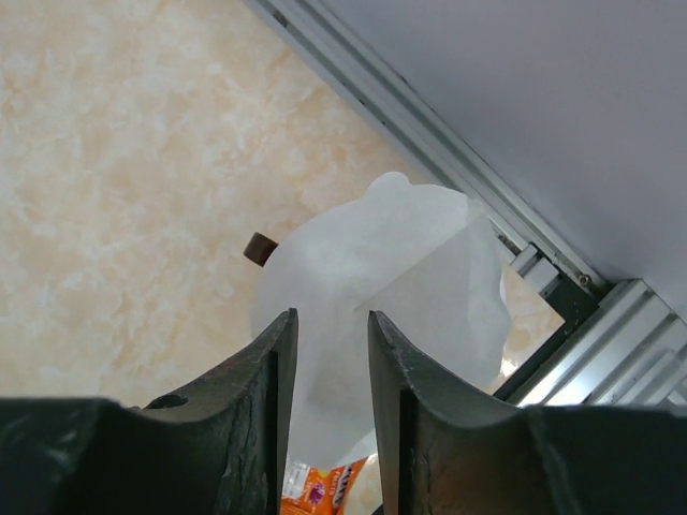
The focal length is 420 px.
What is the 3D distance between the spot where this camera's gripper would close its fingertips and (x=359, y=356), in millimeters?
24

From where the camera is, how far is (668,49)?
205 millimetres

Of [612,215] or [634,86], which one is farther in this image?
[612,215]

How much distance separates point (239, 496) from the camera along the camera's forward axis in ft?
0.221

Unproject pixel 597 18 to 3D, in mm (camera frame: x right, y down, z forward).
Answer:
(134, -128, 220)

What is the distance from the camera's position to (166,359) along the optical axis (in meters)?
0.395

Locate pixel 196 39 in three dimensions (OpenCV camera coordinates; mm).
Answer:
(-144, -218, 410)

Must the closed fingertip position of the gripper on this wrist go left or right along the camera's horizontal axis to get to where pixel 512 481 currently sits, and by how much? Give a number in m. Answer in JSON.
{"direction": "right", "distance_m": 0.019}

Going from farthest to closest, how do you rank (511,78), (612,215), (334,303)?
(612,215)
(511,78)
(334,303)

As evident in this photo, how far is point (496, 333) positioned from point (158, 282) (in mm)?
334

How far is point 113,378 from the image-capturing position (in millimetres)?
395

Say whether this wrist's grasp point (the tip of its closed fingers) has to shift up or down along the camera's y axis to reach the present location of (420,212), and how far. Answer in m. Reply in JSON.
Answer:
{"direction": "up", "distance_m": 0.039}

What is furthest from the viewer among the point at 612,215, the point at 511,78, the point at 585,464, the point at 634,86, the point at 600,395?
the point at 600,395

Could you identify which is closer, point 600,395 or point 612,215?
point 612,215

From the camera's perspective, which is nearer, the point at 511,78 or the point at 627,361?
the point at 511,78

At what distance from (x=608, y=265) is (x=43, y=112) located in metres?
0.575

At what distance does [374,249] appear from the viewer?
0.162 meters

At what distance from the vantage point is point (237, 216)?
1.316ft

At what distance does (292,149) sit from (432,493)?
1.229 feet

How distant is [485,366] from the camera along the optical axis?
163mm

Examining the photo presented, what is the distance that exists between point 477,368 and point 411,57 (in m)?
0.317

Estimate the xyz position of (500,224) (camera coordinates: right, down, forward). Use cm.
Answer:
(15.6, -3.6, 41.5)

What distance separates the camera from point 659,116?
237 millimetres

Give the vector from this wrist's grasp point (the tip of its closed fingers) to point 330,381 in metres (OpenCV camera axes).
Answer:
(-0.001, 0.026, 0.013)

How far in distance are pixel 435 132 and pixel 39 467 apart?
42.3cm

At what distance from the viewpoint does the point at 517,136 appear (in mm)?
356

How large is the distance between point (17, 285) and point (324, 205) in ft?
1.005
